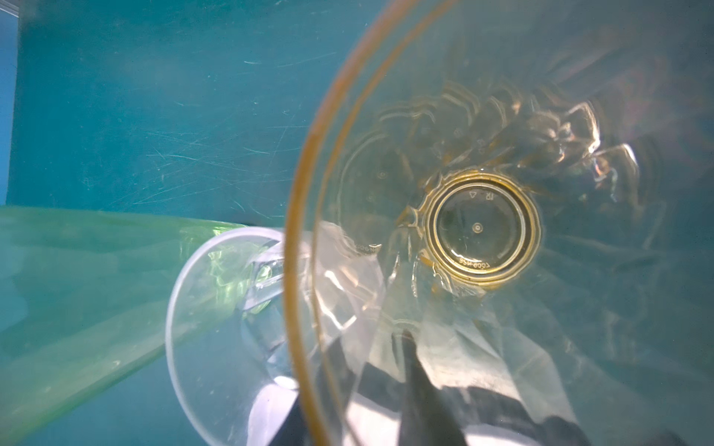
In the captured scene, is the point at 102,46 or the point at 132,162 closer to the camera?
the point at 132,162

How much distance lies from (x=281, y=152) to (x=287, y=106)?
3.3 centimetres

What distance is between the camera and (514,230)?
5.75 inches

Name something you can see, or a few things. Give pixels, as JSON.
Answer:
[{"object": "amber glass", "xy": [480, 228]}]

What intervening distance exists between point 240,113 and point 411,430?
222mm

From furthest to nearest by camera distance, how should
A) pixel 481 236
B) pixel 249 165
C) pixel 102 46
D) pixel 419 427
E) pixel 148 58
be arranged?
pixel 102 46 > pixel 148 58 > pixel 249 165 > pixel 481 236 > pixel 419 427

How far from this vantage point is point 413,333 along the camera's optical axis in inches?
6.38

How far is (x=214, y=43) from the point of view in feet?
0.719

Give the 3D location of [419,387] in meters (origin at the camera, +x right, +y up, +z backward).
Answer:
(0.018, -0.045, -0.069)

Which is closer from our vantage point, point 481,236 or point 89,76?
point 481,236

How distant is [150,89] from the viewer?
242 millimetres

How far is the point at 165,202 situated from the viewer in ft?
0.760

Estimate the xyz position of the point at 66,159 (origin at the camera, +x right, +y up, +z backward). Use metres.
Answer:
(-0.326, 0.055, -0.281)

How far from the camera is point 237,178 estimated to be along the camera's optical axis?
0.679 ft

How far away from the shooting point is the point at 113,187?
0.254 metres

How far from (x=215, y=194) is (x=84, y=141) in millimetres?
192

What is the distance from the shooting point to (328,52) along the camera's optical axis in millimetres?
186

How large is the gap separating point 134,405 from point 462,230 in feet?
1.083
